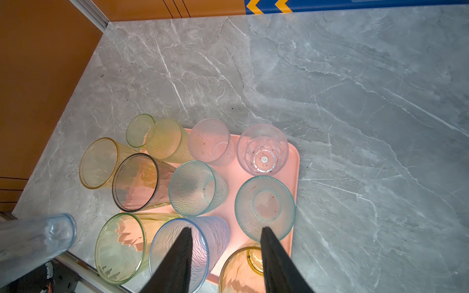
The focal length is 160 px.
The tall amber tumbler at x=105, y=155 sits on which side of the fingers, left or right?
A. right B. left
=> B
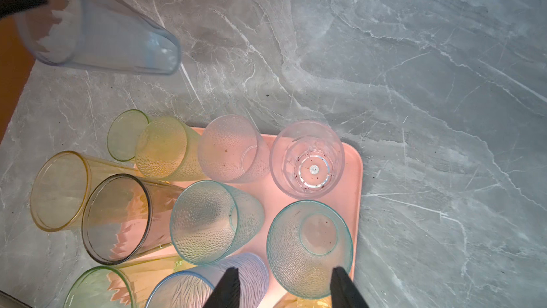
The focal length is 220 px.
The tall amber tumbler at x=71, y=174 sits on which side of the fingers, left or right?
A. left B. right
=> A
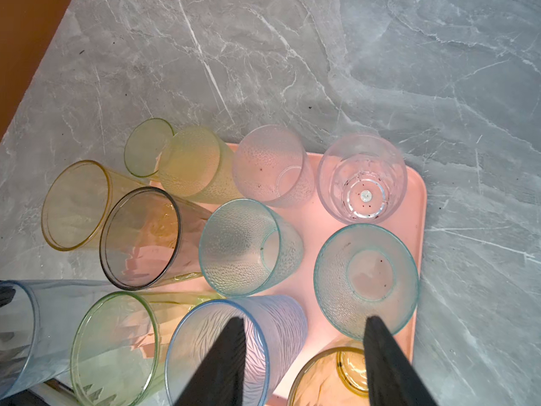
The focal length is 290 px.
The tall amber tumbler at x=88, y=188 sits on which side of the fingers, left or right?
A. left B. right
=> A
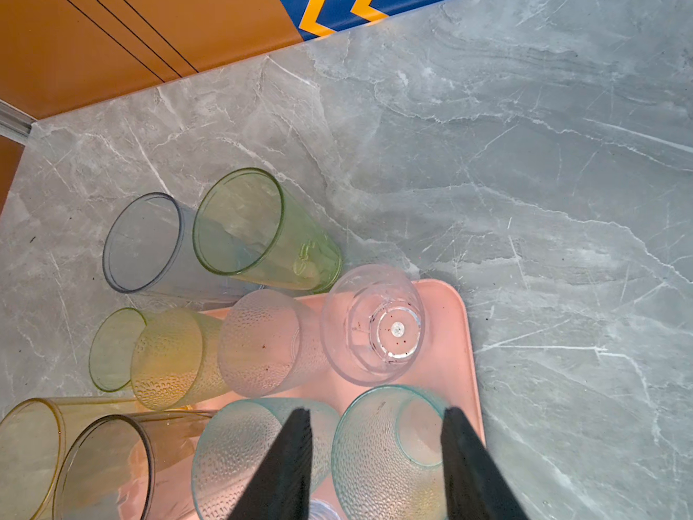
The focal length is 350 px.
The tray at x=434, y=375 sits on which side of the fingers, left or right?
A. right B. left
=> A
